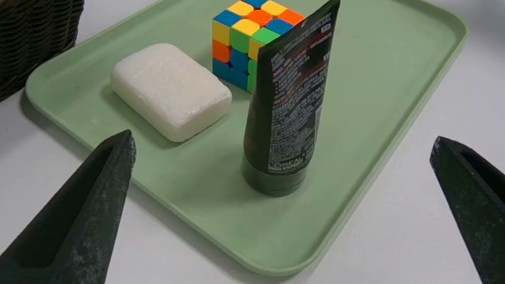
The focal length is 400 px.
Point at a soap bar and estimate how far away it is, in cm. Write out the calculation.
Pixel: (170, 91)
Endpoints: (131, 54), (211, 125)
Span in the image = sqrt((211 - 131)^2 + (125 - 54)^2) = 107 px
Actual span: about 8.6 cm
Depth = focal length * actual span / span in the image = 400 * 8.6 / 107 = 32.1 cm
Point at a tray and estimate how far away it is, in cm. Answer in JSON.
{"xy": [402, 56], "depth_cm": 40.0}
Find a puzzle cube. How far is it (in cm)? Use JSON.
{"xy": [250, 35], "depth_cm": 30.4}
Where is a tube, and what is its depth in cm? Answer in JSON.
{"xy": [287, 100], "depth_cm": 21.6}
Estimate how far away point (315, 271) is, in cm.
25.3
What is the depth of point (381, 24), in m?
0.431
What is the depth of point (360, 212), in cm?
28.3
